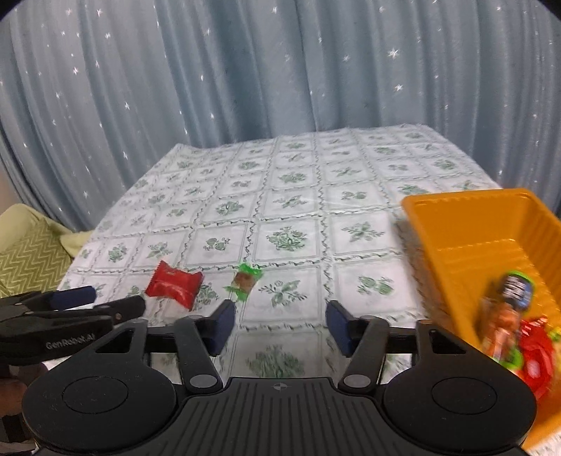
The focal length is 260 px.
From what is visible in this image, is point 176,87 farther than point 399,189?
Yes

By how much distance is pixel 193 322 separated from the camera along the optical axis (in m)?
0.092

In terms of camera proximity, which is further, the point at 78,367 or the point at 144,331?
the point at 144,331

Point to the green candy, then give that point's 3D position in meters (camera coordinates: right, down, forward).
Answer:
(244, 281), at (-0.039, 0.043, 0.289)

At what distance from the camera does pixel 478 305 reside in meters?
0.210

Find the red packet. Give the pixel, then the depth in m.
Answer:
(174,283), 0.288 m

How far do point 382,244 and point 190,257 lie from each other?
10.12 inches

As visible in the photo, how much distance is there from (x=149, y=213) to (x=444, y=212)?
503mm

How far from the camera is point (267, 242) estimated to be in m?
0.349

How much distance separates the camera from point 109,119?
690 mm

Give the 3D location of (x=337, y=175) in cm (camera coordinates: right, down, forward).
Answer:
(10.3, -12.0, 45.3)

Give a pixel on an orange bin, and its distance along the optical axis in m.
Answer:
(484, 225), 0.256 m

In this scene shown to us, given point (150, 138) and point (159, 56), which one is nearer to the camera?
point (159, 56)

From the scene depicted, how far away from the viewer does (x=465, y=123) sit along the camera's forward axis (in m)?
0.651

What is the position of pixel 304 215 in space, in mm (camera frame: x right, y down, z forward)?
(36, -40, 378)

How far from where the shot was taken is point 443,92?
1.985ft

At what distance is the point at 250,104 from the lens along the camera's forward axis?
2.350 feet

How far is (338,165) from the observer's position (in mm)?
483

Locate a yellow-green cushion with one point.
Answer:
(32, 253)

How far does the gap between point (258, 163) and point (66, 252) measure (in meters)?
1.000

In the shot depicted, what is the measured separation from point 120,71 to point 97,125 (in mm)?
212
